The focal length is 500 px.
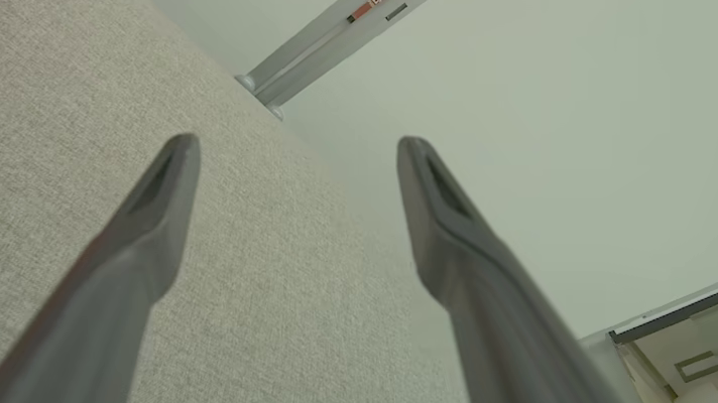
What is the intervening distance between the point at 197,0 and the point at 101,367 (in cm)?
69.6

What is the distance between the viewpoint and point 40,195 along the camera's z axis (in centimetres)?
20.6

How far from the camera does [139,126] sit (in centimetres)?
28.2

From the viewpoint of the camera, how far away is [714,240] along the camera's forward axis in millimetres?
1096

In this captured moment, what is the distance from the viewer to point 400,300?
0.474m

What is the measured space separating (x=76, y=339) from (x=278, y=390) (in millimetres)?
237

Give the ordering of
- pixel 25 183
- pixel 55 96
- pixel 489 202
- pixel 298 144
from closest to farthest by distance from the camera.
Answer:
pixel 25 183, pixel 55 96, pixel 298 144, pixel 489 202

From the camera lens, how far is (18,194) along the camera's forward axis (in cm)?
19.8

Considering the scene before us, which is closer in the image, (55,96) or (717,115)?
(55,96)

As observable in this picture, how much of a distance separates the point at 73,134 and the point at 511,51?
0.675 m

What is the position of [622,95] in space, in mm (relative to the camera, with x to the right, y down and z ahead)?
(417, -172, 835)

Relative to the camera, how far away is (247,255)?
31.1 centimetres

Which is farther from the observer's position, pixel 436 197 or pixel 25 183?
pixel 25 183

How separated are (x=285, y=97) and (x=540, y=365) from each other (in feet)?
2.436

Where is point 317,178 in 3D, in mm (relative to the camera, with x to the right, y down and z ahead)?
(-40, -22, 474)

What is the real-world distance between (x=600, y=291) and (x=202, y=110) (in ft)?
3.521

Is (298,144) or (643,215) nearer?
(298,144)

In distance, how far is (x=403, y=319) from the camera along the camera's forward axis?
1.508 ft

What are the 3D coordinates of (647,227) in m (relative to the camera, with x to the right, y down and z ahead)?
(0.551, 0.044, 1.052)

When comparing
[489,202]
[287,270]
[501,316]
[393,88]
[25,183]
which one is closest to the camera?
[501,316]

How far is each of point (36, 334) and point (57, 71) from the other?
0.792ft

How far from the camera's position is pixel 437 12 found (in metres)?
0.704

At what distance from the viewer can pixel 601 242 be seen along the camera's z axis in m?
1.070
